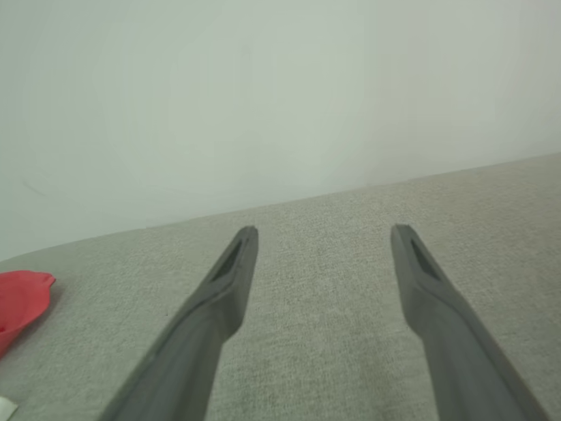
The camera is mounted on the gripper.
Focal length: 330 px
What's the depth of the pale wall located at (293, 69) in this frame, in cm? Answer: Approximately 42.7 centimeters.
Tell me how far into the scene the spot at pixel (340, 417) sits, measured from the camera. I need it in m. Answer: Approximately 0.123 meters.
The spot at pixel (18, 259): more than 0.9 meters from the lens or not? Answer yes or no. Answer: No
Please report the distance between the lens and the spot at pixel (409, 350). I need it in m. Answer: Roughly 0.141 meters.
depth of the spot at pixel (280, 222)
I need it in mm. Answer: I'd say 284 millimeters.
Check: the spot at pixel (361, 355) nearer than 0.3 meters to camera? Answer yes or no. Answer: Yes
